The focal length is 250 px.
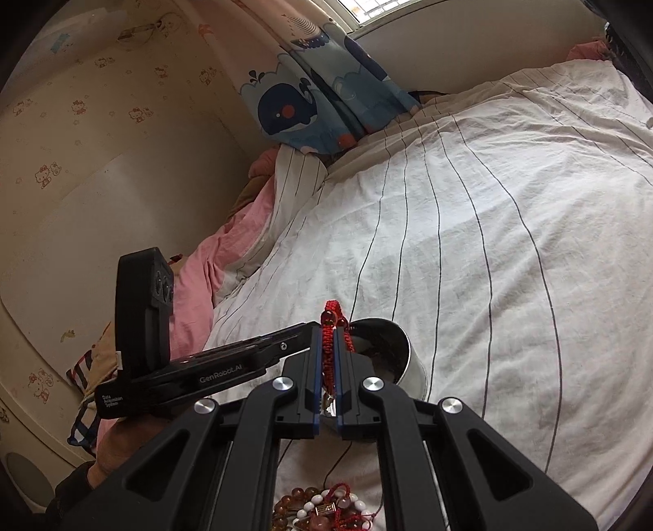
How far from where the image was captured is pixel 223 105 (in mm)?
1008

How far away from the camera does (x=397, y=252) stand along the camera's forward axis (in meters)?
0.326

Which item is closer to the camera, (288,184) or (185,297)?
(185,297)

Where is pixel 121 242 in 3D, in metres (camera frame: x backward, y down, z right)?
(-0.683, -0.118, -0.758)

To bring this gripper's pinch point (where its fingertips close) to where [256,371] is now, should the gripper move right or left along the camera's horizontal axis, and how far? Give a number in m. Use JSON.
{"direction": "left", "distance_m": 0.041}

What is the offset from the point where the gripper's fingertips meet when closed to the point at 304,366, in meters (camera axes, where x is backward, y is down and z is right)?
(0.036, -0.001, -0.010)

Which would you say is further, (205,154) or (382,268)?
(205,154)

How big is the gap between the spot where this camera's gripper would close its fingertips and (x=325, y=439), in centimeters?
12.4

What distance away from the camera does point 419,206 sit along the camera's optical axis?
15.51 inches

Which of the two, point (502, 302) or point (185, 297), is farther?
point (185, 297)

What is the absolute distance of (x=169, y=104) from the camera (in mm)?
852

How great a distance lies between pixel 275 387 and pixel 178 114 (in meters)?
1.369

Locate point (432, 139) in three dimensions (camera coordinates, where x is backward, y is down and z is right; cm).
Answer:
(-52.8, -34.1, 26.1)

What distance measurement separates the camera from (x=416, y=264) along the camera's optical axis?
287 mm

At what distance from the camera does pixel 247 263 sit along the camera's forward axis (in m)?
0.627

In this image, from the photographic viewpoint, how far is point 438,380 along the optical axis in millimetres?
175

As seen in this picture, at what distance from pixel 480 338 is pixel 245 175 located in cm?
126.0

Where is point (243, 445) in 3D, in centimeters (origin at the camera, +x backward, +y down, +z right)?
(-5.0, 4.3, -2.2)

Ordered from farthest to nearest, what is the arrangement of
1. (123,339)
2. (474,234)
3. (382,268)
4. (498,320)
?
(382,268), (474,234), (498,320), (123,339)

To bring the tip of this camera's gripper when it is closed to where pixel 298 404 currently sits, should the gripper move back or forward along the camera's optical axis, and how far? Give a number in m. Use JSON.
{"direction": "back", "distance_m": 0.057}

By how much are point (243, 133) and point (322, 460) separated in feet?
4.432

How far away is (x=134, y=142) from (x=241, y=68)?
54.8 centimetres

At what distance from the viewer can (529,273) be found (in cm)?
16.6

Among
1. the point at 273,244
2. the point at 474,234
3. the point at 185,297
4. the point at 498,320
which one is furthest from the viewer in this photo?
the point at 273,244

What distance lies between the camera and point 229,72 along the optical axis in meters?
0.703

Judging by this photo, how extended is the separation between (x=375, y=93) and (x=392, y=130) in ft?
0.585

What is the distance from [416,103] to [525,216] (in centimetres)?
72.5
